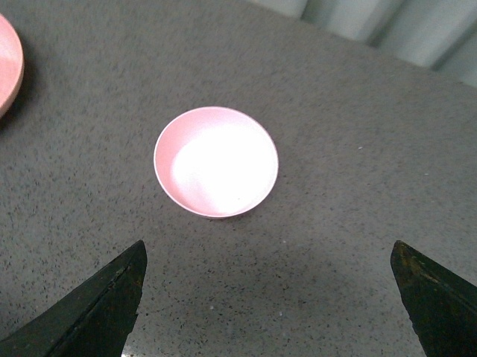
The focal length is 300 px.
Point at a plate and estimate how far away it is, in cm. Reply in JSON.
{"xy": [216, 156], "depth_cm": 33.8}
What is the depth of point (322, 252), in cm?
31.2
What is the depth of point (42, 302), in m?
0.255
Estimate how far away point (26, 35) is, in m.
0.368
